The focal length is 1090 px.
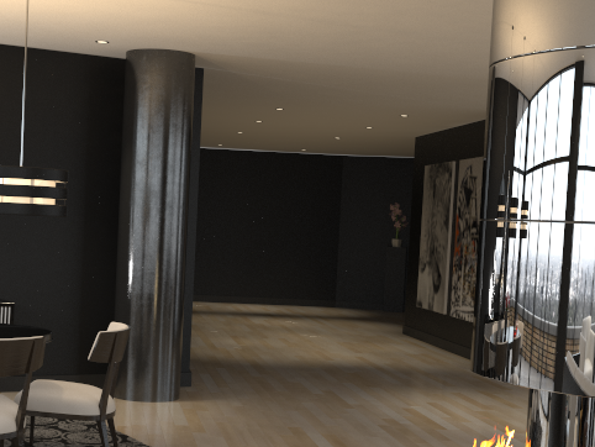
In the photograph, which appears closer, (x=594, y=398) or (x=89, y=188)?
(x=594, y=398)

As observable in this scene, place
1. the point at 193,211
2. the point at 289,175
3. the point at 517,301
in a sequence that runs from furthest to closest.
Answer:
the point at 289,175, the point at 193,211, the point at 517,301

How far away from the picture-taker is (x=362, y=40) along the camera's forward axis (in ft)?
25.4

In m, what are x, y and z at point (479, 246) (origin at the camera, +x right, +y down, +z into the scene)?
(0.70, 0.09, 4.33)

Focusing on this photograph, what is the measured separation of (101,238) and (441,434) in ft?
10.3

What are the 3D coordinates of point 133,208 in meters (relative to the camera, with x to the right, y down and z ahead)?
(-1.27, -0.12, 8.41)

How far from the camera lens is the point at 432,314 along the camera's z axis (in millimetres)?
14146

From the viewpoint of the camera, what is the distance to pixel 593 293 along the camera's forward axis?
12.5 feet

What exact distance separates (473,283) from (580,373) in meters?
8.86

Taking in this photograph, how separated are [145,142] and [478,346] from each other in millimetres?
4665

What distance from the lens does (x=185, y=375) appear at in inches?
366

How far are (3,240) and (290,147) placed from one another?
407 inches

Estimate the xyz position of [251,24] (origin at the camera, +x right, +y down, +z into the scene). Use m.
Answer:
(-0.31, -1.30, 7.24)

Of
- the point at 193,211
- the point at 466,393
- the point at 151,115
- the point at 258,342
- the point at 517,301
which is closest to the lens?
the point at 517,301

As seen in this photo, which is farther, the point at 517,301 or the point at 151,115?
the point at 151,115

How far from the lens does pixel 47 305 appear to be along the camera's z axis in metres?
8.62

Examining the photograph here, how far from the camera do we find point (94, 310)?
29.0 ft

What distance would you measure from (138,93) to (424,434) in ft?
11.0

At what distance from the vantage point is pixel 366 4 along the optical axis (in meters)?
6.51

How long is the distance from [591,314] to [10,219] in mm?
5674

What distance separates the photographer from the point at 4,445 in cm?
640

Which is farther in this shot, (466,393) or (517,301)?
(466,393)

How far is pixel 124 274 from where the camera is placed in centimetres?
845
